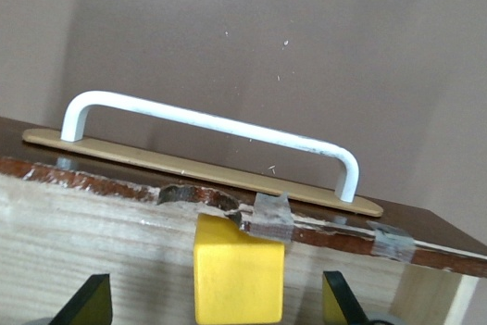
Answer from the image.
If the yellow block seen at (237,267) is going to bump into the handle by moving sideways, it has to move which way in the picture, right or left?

left

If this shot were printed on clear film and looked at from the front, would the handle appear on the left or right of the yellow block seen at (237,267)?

left

